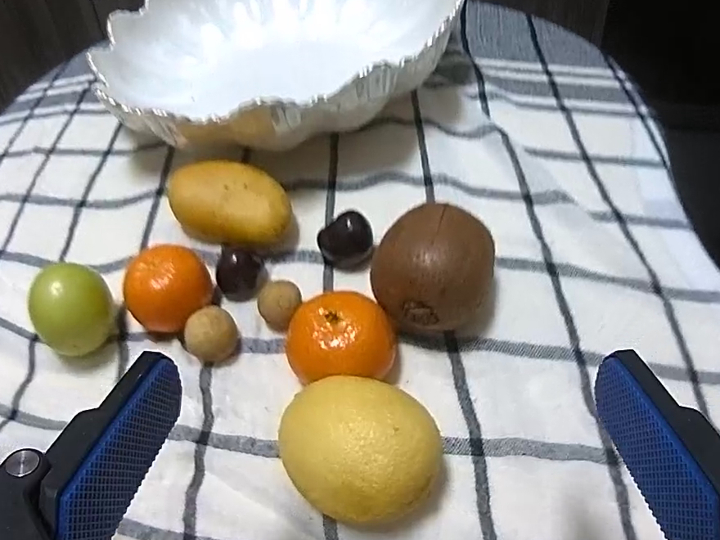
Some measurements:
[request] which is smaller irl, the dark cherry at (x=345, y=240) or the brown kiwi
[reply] dark cherry
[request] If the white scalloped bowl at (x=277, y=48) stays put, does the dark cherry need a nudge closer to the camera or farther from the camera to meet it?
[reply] farther
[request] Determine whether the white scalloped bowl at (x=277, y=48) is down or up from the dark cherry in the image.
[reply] up
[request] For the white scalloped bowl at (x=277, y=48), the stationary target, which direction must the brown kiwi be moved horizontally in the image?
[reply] left
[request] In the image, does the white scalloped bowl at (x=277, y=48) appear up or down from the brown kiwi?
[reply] up
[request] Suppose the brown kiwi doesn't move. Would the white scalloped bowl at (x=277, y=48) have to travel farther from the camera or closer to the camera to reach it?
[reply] closer
